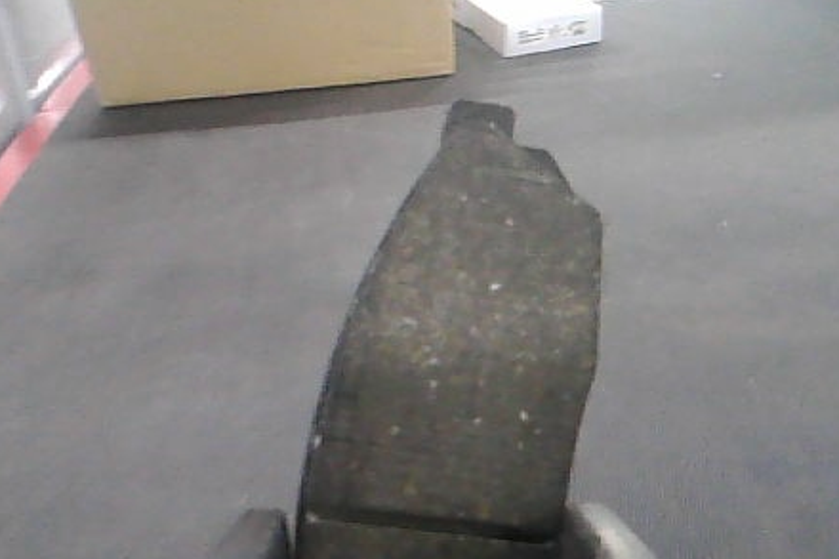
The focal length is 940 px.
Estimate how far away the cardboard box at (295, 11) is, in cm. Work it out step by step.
Actual size: about 43.4 cm
Edge pixels: (75, 11), (449, 11)
Size in pixels = 449 - 75 = 374 px
Depth = focal length * actual size / size in pixels = 940 * 43.4 / 374 = 109.1 cm
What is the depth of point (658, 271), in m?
0.685
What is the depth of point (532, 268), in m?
0.128
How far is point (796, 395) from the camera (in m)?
0.543
